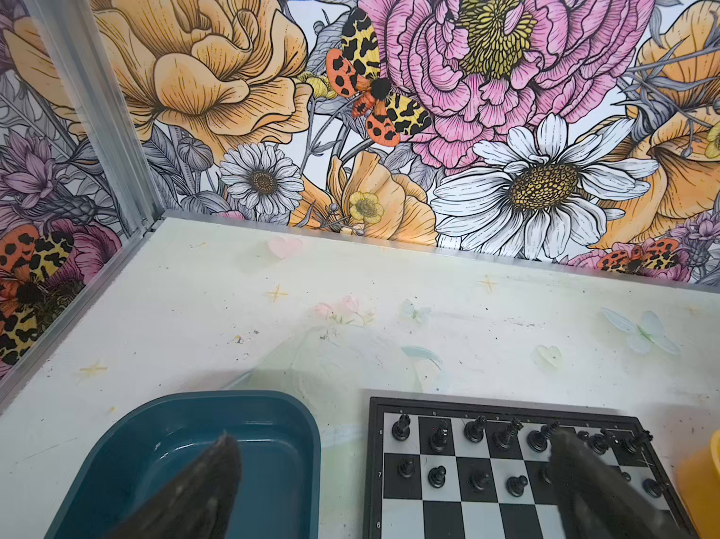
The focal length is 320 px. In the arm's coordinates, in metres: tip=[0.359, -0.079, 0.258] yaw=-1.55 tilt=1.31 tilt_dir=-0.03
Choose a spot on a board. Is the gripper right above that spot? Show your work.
Board: pixel (448, 526)
Going straight down, the gripper lands: below the picture
Offset right in the picture ≈ 0.085 m
Offset up in the picture ≈ 0.031 m
Picture right, in the arm's axes = (cos(yaw), sin(yaw)) = (cos(-1.55), sin(-1.55)) = (0.021, -1.000)
Picture up, in the arm's axes = (-sin(yaw), cos(yaw)) = (1.000, 0.021)
Move = offset right × picture right + offset up × picture up = 0.085 × (0.021, -1.000) + 0.031 × (1.000, 0.021) = (0.033, -0.084) m
New position = tip + move = (0.359, -0.079) + (0.033, -0.084) = (0.392, -0.163) m
Distance to move = √(0.033² + (-0.084)²) = 0.090 m
Lined up (within 0.02 m)? 0.090 ≥ 0.02, so no
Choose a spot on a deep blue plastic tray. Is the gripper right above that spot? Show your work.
Deep blue plastic tray: pixel (167, 432)
Going straight down, the gripper lands: below the picture
Offset right in the picture ≈ -0.164 m
Offset up in the picture ≈ 0.087 m
Picture right, in the arm's axes = (cos(yaw), sin(yaw)) = (cos(-1.55), sin(-1.55)) = (0.021, -1.000)
Picture up, in the arm's axes = (-sin(yaw), cos(yaw)) = (1.000, 0.021)
Move = offset right × picture right + offset up × picture up = -0.164 × (0.021, -1.000) + 0.087 × (1.000, 0.021) = (0.084, 0.166) m
New position = tip + move = (0.359, -0.079) + (0.084, 0.166) = (0.443, 0.087) m
Distance to move = √(0.084² + 0.166²) = 0.186 m
Lined up (within 0.02 m)? 0.186 ≥ 0.02, so no
